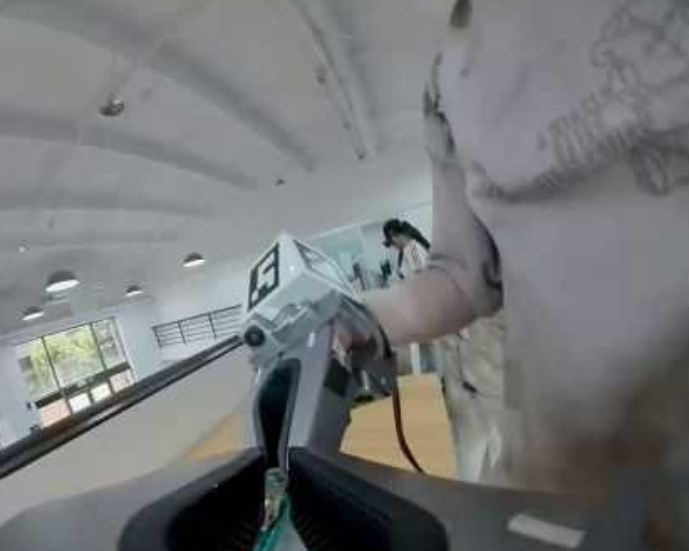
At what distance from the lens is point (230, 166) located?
4.835m

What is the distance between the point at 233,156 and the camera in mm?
4517

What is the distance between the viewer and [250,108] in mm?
3239

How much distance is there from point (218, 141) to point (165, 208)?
85.20 inches

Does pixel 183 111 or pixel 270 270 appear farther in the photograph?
pixel 183 111

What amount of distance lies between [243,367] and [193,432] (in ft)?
1.372

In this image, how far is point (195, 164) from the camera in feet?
13.314

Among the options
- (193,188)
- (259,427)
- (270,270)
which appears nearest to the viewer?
(259,427)

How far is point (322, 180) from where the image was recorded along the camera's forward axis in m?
6.081

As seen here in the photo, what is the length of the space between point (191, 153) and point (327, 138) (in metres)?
2.557

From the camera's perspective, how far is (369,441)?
0.630m

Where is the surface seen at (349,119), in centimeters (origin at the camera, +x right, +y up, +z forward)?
(17.9, 259.8, 410.4)

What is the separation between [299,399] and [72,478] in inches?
29.17

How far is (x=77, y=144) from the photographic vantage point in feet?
6.497

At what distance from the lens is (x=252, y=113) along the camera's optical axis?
3.367 m

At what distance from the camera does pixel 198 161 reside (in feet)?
13.621

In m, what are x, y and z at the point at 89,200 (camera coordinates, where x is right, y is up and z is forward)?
(-4.289, 1.626, 3.054)

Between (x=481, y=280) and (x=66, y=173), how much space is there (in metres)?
4.847

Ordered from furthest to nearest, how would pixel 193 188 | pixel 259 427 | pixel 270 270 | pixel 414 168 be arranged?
pixel 414 168, pixel 193 188, pixel 270 270, pixel 259 427

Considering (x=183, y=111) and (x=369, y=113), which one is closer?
(x=183, y=111)

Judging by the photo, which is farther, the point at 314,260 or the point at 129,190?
the point at 129,190

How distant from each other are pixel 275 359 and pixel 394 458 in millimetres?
569

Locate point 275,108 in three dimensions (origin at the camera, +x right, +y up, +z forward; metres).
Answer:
(-0.881, 2.545, 3.470)
